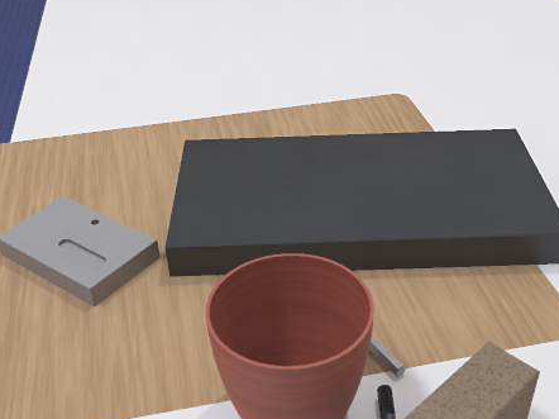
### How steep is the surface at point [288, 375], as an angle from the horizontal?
around 89°

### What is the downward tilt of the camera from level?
around 35°

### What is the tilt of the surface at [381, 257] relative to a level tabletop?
around 90°

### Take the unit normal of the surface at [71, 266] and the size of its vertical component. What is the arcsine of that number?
around 90°

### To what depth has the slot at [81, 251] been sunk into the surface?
around 0.3 cm

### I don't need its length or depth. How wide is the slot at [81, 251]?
around 0.9 cm

